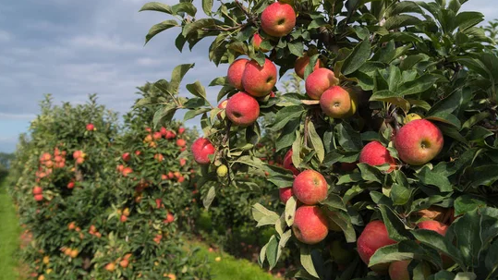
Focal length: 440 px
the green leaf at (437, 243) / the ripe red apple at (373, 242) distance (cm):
13.9
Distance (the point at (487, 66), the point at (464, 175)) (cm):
19.4
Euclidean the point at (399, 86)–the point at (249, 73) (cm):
29.7
